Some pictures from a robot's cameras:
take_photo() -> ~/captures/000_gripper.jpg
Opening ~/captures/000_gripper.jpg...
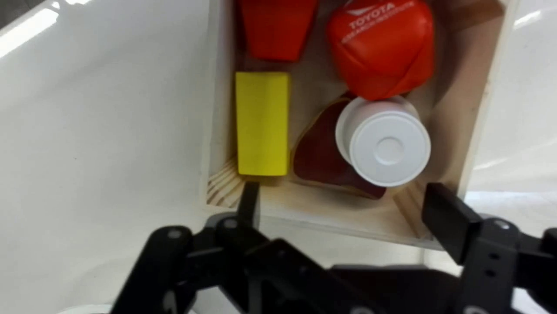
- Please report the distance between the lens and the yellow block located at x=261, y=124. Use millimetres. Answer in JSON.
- {"result_mm": 178}
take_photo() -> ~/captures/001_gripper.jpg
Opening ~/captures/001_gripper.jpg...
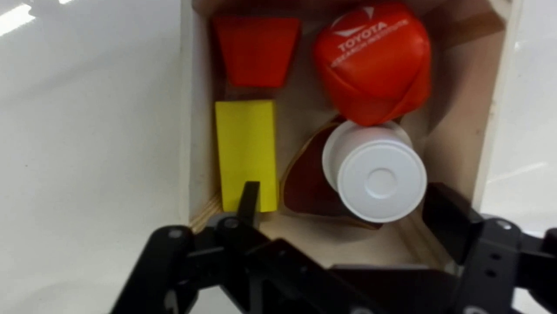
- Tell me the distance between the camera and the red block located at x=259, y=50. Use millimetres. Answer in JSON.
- {"result_mm": 149}
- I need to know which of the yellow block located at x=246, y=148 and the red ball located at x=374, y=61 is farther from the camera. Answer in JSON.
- {"result": "yellow block"}
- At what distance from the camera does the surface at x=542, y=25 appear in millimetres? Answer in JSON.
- {"result_mm": 178}
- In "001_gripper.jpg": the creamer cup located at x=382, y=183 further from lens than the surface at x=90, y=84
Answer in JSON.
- {"result": false}
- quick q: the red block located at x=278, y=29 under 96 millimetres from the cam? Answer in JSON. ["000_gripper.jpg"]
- {"result": false}
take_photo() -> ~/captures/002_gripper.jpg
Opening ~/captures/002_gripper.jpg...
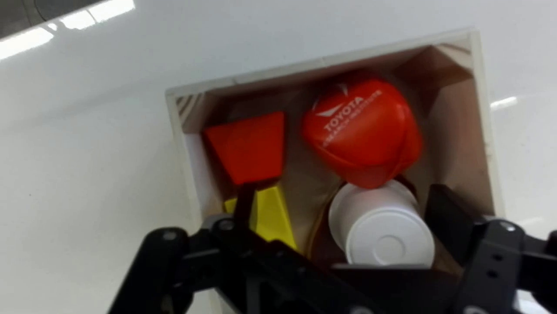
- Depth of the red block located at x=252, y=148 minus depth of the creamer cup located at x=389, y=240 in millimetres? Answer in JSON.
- {"result_mm": 24}
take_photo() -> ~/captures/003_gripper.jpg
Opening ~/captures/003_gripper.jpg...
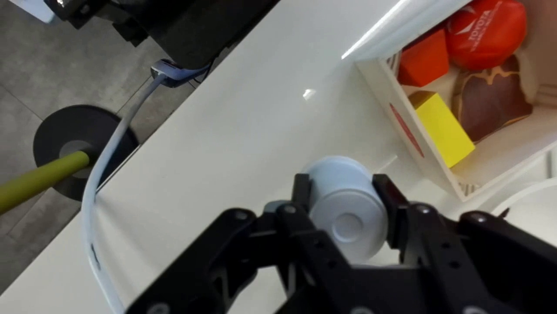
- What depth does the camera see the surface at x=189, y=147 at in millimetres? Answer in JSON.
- {"result_mm": 294}
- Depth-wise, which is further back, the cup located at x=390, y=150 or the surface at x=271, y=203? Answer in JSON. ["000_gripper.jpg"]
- {"result": "surface at x=271, y=203"}
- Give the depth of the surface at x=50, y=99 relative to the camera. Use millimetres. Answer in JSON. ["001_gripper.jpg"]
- {"result_mm": 206}
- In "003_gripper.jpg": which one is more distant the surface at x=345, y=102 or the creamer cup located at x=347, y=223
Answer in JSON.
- {"result": "surface at x=345, y=102"}
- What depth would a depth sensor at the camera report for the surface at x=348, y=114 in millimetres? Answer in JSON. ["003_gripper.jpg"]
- {"result_mm": 291}
